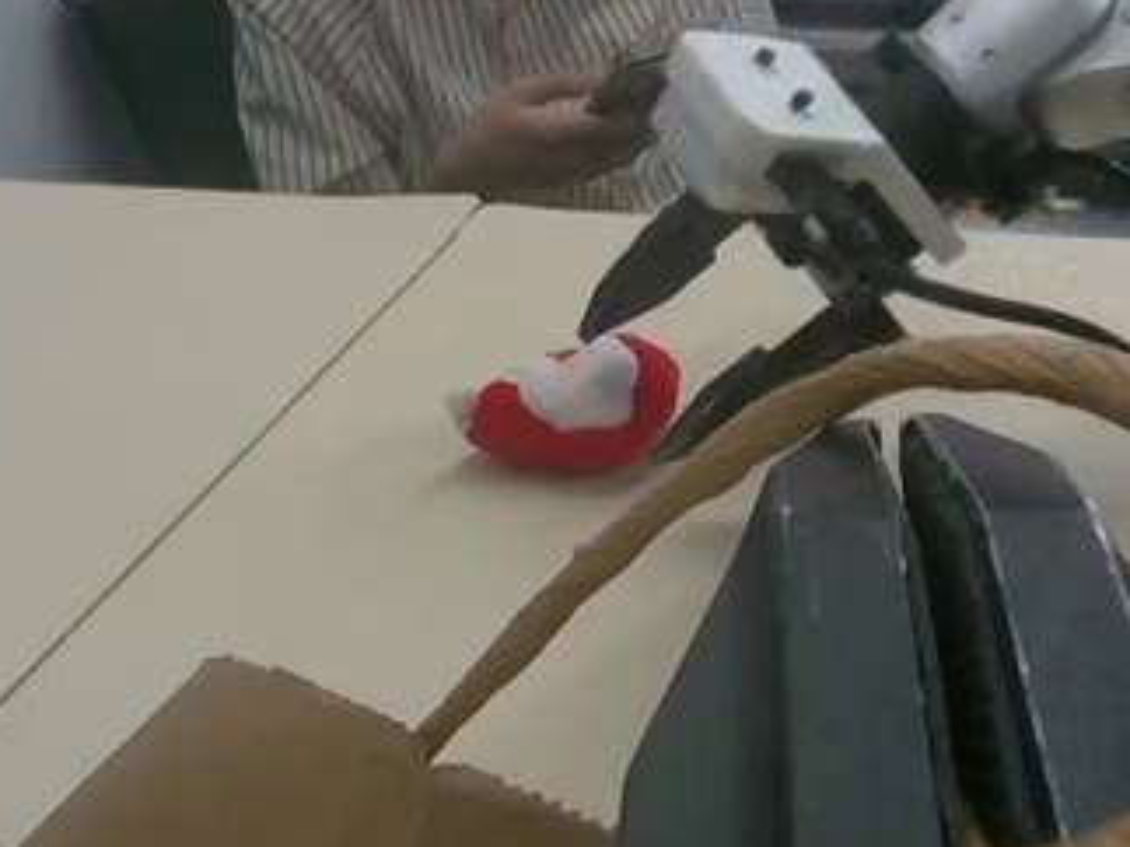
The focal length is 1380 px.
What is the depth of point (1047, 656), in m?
0.07
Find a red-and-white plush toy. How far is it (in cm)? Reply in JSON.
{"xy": [589, 407], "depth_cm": 48.3}
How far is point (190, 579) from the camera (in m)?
0.45
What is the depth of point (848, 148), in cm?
35.1
